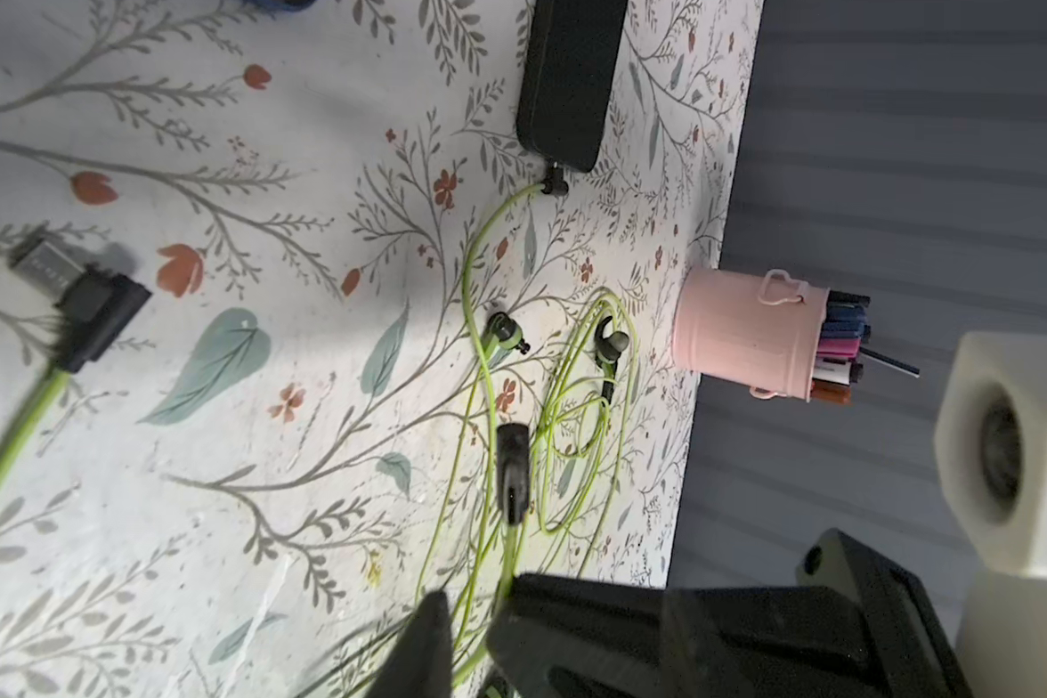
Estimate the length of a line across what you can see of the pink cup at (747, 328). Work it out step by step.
Real size ≈ 8.5 cm
Endpoints: (737, 382), (757, 277)
Size in pixels = √((757 - 737)² + (382 - 277)²) = 107 px
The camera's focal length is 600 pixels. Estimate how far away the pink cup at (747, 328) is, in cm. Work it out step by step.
Depth = focal length · real size / size in pixels = 600 · 8.5 / 107 = 47.7 cm
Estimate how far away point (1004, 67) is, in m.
0.579
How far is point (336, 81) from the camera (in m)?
0.167
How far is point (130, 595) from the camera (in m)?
0.140
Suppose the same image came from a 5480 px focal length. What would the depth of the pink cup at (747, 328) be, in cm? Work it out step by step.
Depth = focal length · real size / size in pixels = 5480 · 8.5 / 107 = 435.3 cm
